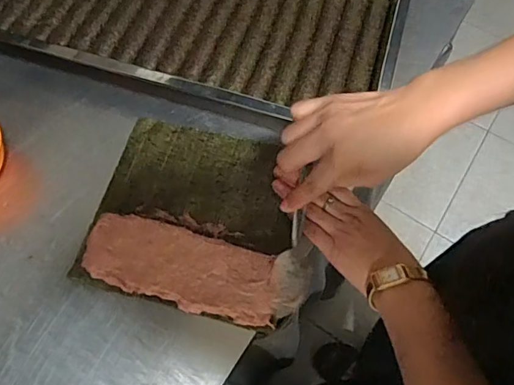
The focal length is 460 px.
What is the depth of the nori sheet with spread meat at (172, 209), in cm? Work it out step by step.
Edges: (75, 263), (285, 317)
True size ≈ 21.5 cm
Size in pixels = √((285 − 75)² + (317 − 263)²) = 217 px
Distance = focal length × true size / size in pixels = 460 × 21.5 / 217 = 45.6 cm
